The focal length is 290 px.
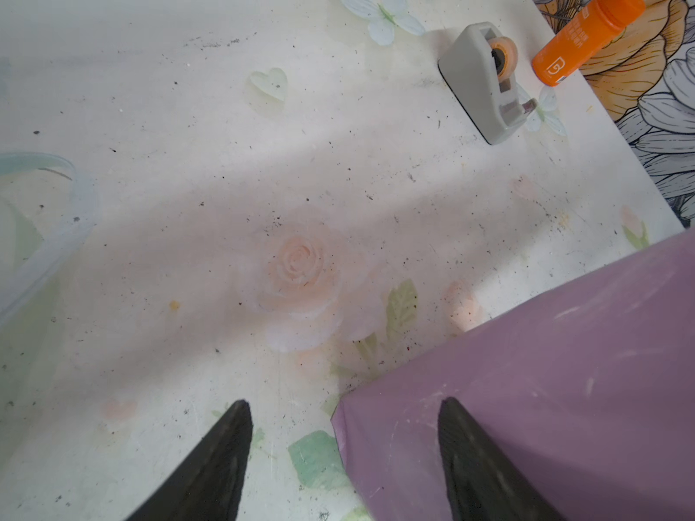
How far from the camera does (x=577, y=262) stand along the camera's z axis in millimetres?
343

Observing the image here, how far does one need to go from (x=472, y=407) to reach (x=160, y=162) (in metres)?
0.238

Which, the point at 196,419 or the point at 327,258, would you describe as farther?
the point at 327,258

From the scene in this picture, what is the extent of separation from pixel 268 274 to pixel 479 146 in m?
0.279

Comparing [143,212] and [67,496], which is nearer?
[67,496]

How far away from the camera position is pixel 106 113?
207 millimetres

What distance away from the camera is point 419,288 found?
25.9 centimetres

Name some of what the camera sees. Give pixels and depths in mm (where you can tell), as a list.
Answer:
- clear plastic dish (30, 253)
- grey tape dispenser (485, 82): 315 mm

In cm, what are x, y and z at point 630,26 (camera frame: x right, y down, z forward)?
(45.7, -35.2, 46.0)

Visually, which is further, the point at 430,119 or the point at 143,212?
the point at 430,119

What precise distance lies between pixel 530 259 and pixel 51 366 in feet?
1.302

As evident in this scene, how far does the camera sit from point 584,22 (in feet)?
1.183

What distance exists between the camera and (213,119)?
23.4 cm

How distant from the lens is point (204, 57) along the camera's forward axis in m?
0.246

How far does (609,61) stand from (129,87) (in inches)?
27.76

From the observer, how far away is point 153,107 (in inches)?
8.64

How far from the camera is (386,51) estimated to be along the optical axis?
1.068 feet

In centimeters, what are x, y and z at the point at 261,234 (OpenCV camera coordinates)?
(-6.5, -1.9, 22.3)
